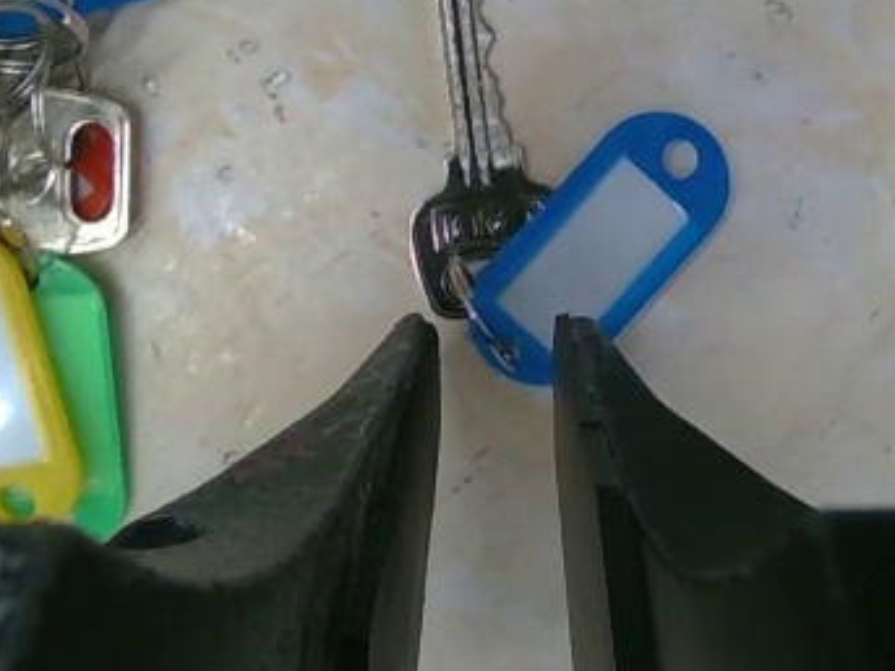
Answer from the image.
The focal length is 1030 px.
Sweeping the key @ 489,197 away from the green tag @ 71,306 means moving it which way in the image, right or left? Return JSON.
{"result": "right"}
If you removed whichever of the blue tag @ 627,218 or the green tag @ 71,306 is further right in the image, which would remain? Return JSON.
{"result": "the green tag"}
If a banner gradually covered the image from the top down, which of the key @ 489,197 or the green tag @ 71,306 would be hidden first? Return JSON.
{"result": "the key"}
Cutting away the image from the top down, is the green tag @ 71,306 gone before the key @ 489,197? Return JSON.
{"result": "no"}
